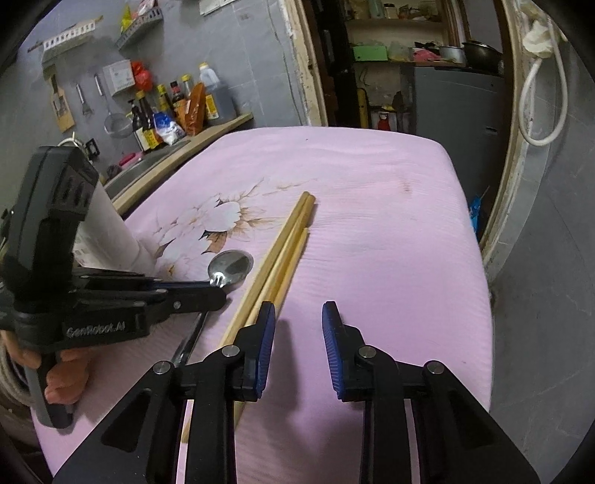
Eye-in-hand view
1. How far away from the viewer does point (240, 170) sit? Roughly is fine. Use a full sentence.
Relative to the camera, point (240, 170) sits at a depth of 31cm.
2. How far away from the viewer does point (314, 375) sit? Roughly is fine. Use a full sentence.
Relative to the camera, point (314, 375) sits at a depth of 11cm.
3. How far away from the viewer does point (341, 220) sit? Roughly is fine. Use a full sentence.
Relative to the camera, point (341, 220) sits at a depth of 19cm.
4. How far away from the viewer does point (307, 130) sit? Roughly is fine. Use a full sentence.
Relative to the camera, point (307, 130) sits at a depth of 38cm.
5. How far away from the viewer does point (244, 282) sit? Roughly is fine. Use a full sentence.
Relative to the camera, point (244, 282) sits at a depth of 17cm.
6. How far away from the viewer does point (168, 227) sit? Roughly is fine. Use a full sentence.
Relative to the camera, point (168, 227) sits at a depth of 26cm.
